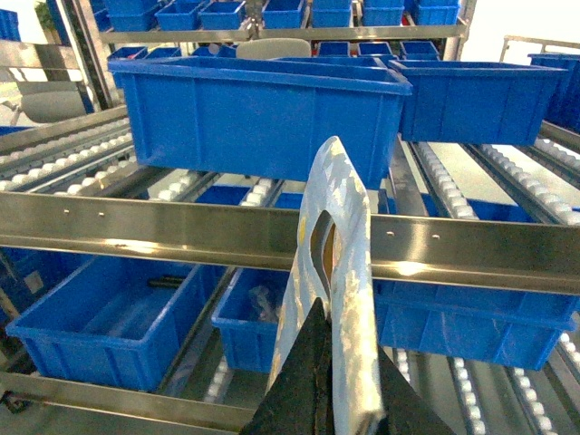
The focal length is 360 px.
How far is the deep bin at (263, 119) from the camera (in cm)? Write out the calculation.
Actual span: about 44.2 cm
Edge pixels: (128, 109), (396, 129)
Apparent span = sqrt((396 - 128)^2 + (129 - 109)^2) = 269 px
Distance from the camera = focal length * actual span / apparent span = 360 * 44.2 / 269 = 59.2 cm
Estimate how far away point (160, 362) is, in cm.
91.2
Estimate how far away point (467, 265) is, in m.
0.499
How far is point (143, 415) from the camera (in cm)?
83.2
